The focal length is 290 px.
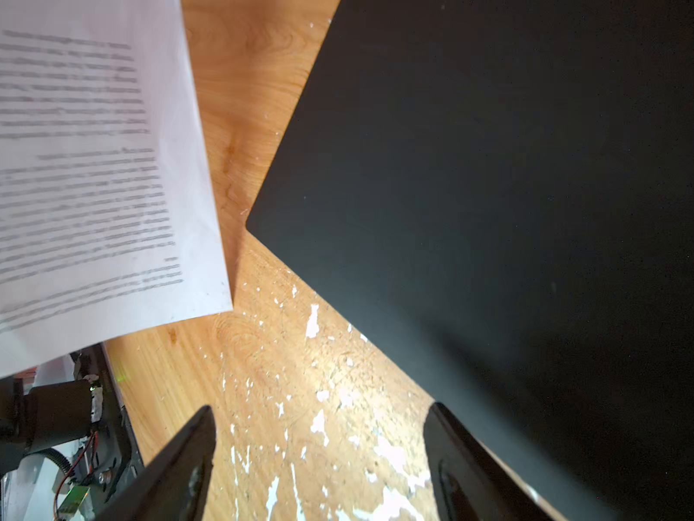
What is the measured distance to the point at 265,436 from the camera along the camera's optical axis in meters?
0.194

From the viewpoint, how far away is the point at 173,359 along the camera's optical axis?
26.7 centimetres

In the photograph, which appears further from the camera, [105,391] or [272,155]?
[105,391]

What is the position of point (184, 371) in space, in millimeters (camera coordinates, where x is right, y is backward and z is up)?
(-147, -254, -94)

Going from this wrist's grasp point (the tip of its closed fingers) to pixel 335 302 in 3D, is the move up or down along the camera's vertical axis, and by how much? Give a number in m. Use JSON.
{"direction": "up", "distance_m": 0.025}

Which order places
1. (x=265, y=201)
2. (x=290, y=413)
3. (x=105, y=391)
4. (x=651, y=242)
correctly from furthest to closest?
(x=105, y=391) → (x=265, y=201) → (x=290, y=413) → (x=651, y=242)

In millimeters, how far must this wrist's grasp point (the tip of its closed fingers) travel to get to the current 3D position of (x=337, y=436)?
83

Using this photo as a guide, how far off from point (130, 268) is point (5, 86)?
0.100 metres

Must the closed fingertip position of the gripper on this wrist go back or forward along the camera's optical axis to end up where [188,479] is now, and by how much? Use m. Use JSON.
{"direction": "back", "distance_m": 0.021}

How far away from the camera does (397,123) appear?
0.542 feet

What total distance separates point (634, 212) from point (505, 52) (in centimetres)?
8.4

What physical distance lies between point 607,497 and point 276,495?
16.5 centimetres

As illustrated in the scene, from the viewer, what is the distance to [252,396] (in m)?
0.206

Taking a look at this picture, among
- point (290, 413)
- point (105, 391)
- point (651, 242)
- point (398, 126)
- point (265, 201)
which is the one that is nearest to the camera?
point (651, 242)

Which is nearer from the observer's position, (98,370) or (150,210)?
(150,210)

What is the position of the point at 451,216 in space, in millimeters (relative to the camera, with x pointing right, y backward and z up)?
(49, -144, 20)

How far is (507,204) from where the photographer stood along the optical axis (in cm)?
13.3

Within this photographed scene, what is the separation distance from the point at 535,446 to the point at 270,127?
0.239m

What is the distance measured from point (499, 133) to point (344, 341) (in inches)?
4.93

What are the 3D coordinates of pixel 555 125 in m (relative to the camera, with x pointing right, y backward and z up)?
(0.085, -0.126, 0.052)

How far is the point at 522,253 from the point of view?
0.128 m

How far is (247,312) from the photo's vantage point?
218 millimetres

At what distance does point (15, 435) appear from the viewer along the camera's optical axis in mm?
264

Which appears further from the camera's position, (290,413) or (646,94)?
(290,413)

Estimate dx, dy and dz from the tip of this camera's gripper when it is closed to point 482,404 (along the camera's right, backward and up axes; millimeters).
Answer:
(65, -34, -9)

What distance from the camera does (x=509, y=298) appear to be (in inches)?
5.06

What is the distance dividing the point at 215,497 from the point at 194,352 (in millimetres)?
102
